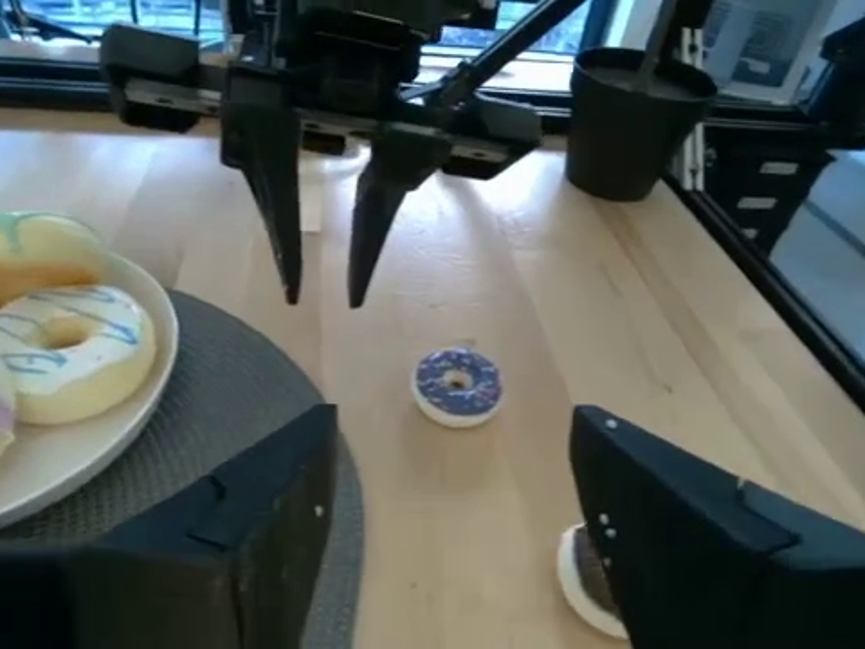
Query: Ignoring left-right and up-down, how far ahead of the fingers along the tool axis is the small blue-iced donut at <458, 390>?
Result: 18.5 centimeters.
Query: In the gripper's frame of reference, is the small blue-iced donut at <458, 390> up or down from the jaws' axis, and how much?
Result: Down by 8.0 centimeters.
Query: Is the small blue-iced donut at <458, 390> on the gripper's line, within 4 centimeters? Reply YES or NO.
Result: NO.
